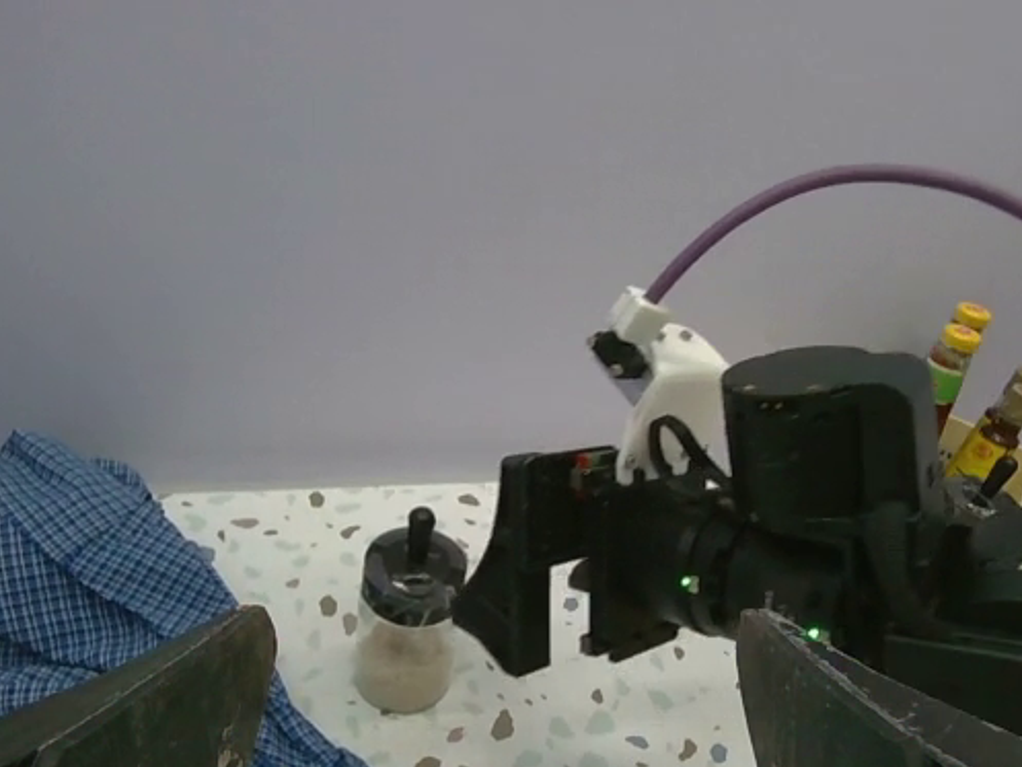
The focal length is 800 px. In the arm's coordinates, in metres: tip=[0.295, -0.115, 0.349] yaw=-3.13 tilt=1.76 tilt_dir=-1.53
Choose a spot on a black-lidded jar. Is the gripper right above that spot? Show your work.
Black-lidded jar: at (414, 574)
Where the gripper would land: below the picture
Offset right in the picture ≈ -0.029 m
Offset up in the picture ≈ 0.244 m
Picture right, in the arm's axes = (cos(yaw), sin(yaw)) = (cos(-3.13), sin(-3.13)) = (-1.000, -0.012)
Picture up, in the arm's axes = (-sin(yaw), cos(yaw)) = (0.012, -1.000)
Move = offset right * picture right + offset up * picture up = -0.029 * (-1.000, -0.012) + 0.244 * (0.012, -1.000) = (0.032, -0.244) m
Goal = tip + move = (0.295, -0.115) + (0.032, -0.244) = (0.327, -0.359) m
Distance to move = sqrt(0.032^2 + (-0.244)^2) = 0.246 m
Lined up (within 0.02 m)? 0.246 >= 0.02, so no
